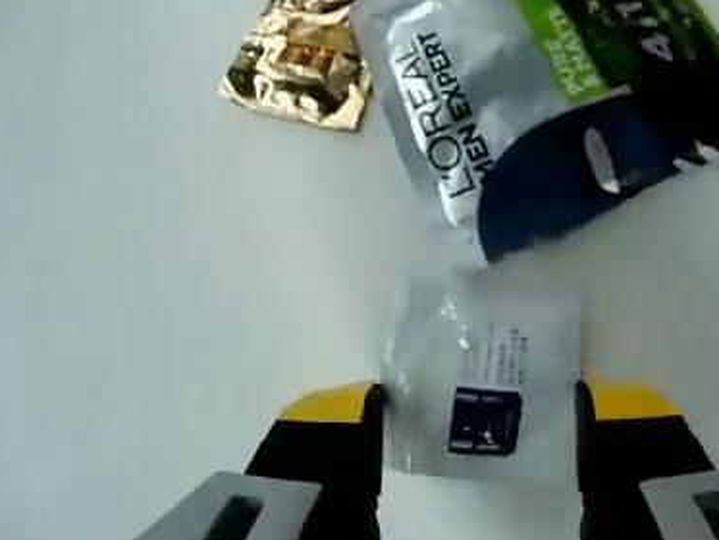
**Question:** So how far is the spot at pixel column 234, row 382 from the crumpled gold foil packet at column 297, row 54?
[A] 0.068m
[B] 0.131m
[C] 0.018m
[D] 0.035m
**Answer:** B

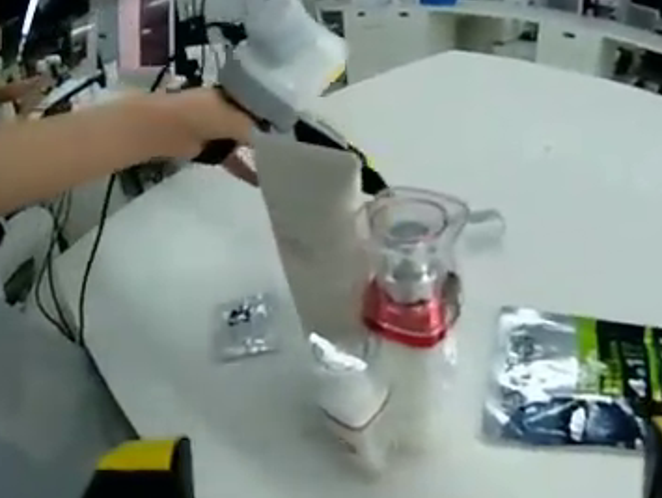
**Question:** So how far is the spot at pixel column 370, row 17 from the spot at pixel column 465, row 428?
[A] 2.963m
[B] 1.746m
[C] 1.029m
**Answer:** A

